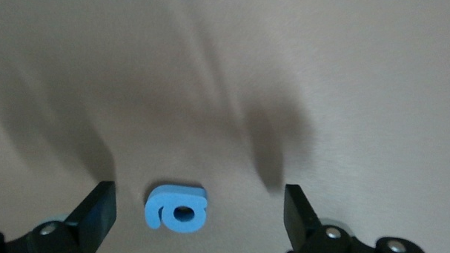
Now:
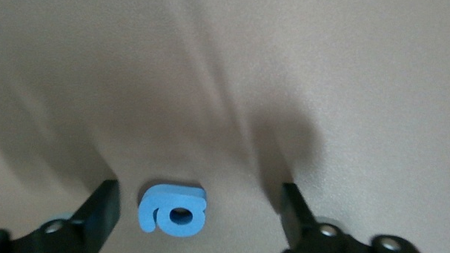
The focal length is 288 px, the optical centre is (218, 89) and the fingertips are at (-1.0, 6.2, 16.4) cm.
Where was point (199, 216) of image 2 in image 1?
[201, 214]
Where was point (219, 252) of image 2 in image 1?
[219, 247]
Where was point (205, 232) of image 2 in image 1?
[206, 228]
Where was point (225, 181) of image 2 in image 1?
[224, 181]
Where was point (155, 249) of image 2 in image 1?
[160, 244]
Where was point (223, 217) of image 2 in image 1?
[223, 214]
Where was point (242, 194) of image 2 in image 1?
[240, 193]
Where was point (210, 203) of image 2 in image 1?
[210, 202]
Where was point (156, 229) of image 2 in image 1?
[161, 226]
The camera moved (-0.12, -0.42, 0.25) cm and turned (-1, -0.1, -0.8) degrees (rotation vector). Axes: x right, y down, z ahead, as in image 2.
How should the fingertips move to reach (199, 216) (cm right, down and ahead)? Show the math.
Same point in image 1: (201, 214)
Lens distortion: small
Without the rotation = (201, 214) rotated by (1, 0.1, 0.8) degrees = (200, 208)
Shift in y = 208 - 216 = -8 px, too small to triangulate
Depth by eye ≈ 14.1 cm
Right of the camera = (x - centre x) × depth / focal length = (199 - 218) × 14.1 / 288 = -0.9 cm
Down from the camera = (y - centre y) × depth / focal length = (216 - 89) × 14.1 / 288 = 6.2 cm
From the fingertips = (right, down, depth) - fingertips = (-0.9, 6.2, 14.1) - (-1.0, 6.2, 16.4) = (0.1, 0.0, -2.3) cm
Would the fingertips close on that exact spot? yes
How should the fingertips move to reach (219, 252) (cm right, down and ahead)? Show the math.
Same point in image 1: (219, 247)
Lens distortion: small
Without the rotation = (219, 247) rotated by (1, 0.1, 0.8) degrees = (217, 241)
Shift in y = 241 - 252 = -11 px
Pixels from centre = 241 - 89 = 152 px
Depth = (focal length × move down - pixels from centre × move ahead) / shift = (288 × (-0.42) - 152 × 0.25) / (-11) = (-120.96 - 38) / (-11) = -158.96 / (-11) = 14.5 cm
Right of the camera = (x - centre x) × depth / focal length = (219 - 218) × 14.5 / 288 = 0.1 cm
Down from the camera = (y - centre y) × depth / focal length = (252 - 89) × 14.5 / 288 = 8.2 cm
From the fingertips = (right, down, depth) - fingertips = (0.1, 8.2, 14.5) - (-1.0, 6.2, 16.4) = (1.1, 2.0, -1.9) cm
Would the fingertips close on that exact spot? no
